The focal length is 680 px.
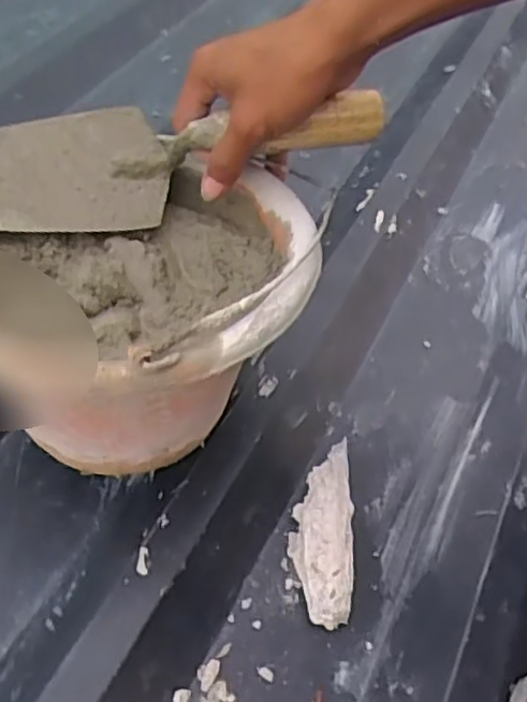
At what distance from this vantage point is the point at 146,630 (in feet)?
1.401

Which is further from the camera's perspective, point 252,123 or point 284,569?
point 284,569

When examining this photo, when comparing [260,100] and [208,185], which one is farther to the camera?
[208,185]

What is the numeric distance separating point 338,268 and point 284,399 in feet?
0.500

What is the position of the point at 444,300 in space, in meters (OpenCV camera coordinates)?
(0.180, -0.051, 0.684)

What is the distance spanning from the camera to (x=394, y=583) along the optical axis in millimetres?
499

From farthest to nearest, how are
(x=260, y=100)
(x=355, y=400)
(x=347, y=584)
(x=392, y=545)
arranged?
(x=355, y=400), (x=392, y=545), (x=347, y=584), (x=260, y=100)

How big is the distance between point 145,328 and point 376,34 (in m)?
0.226

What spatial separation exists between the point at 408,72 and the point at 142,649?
28.83 inches

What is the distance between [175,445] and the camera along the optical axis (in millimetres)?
469

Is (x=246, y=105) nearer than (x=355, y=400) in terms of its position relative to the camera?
Yes

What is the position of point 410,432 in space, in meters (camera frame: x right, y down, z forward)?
(0.125, 0.069, 0.582)

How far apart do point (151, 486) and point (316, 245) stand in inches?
8.36

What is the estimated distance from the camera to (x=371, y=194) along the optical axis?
2.323 ft

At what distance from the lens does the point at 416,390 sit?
60.9 centimetres

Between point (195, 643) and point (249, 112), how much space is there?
0.342 metres

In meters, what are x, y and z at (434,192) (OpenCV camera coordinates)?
(0.185, -0.172, 0.749)

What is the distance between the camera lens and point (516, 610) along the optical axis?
1.531 feet

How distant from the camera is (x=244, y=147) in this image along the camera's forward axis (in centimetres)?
43.3

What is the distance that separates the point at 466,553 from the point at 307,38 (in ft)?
1.216

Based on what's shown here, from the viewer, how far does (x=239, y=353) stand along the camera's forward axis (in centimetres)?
36.7

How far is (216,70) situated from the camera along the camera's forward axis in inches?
16.62

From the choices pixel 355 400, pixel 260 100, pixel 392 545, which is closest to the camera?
pixel 260 100
